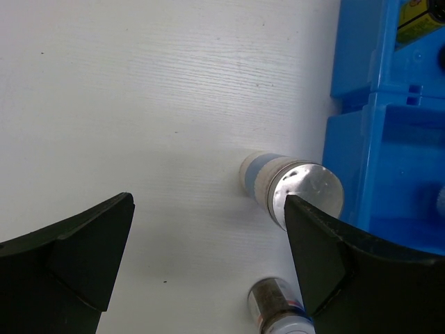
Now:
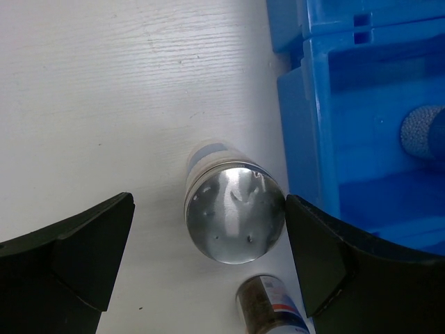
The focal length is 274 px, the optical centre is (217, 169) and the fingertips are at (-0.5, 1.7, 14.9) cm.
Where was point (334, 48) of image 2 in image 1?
[391, 103]
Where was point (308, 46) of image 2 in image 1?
[373, 97]
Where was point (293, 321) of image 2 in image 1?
[302, 314]
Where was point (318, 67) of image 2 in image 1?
[377, 114]
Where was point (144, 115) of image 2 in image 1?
[217, 119]
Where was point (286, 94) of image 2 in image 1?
[336, 130]
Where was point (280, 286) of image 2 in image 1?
[289, 288]
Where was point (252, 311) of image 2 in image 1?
[267, 302]
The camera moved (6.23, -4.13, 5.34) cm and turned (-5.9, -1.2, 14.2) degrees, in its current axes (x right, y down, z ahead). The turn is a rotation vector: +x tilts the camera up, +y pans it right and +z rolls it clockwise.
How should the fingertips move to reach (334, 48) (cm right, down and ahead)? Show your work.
Match in image 1: (391, 103)
Lens distortion: small
Without the rotation = (391, 103) rotated by (5.9, 1.2, -14.2) degrees = (380, 27)
Shift in x = 380 - 334 = 46 px
Pixels from centre = 380 - 217 = 163 px
Depth = (focal length * move right - pixels from centre * move ahead) / shift = (274 * 6.23 - 163 * 5.34) / 46 = (1707.02 - 870.42) / 46 = 836.6 / 46 = 18.2 cm
Right of the camera = (x - centre x) * depth / focal length = (334 - 217) * 18.2 / 274 = 7.8 cm
Down from the camera = (y - centre y) * depth / focal length = (48 - 169) * 18.2 / 274 = -8.0 cm
From the fingertips = (right, down, depth) - fingertips = (7.8, -8.0, 18.2) - (-0.5, 1.7, 14.9) = (8.3, -9.7, 3.3) cm
Between the fingers? no
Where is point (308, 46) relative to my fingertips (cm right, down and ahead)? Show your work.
Match in image 1: (373, 97)
Lens distortion: small
Without the rotation = (373, 97) rotated by (5.9, 1.2, -14.2) degrees = (360, 26)
Shift in x = 360 - 308 = 52 px
Pixels from centre = 360 - 217 = 143 px
Depth = (focal length * move right - pixels from centre * move ahead) / shift = (274 * 6.23 - 143 * 5.34) / 52 = (1707.02 - 763.62) / 52 = 943.4 / 52 = 18.1 cm
Right of the camera = (x - centre x) * depth / focal length = (308 - 217) * 18.1 / 274 = 6.0 cm
Down from the camera = (y - centre y) * depth / focal length = (46 - 169) * 18.1 / 274 = -8.1 cm
From the fingertips = (right, down, depth) - fingertips = (6.0, -8.1, 18.1) - (-0.5, 1.7, 14.9) = (6.5, -9.8, 3.2) cm
Between the fingers? no
